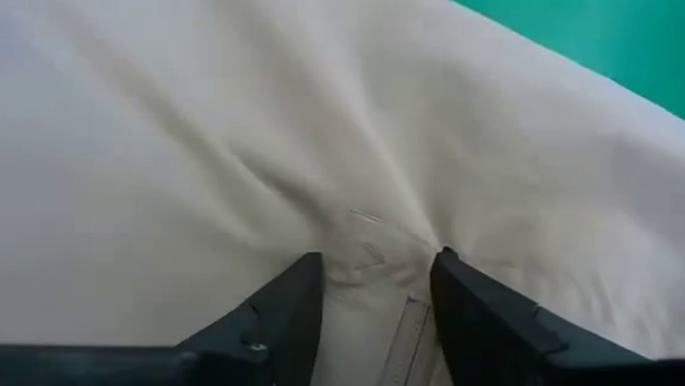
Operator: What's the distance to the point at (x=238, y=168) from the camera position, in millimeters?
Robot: Roughly 115mm from the viewpoint.
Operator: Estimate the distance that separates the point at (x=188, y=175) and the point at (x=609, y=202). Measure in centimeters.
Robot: Somewhere around 13.3cm.
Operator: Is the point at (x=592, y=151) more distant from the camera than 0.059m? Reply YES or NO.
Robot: YES
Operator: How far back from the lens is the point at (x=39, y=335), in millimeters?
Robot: It's 95mm away.
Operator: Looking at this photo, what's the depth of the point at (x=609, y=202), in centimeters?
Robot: Roughly 12.9cm from the viewpoint.
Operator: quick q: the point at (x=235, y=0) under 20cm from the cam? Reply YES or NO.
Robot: YES
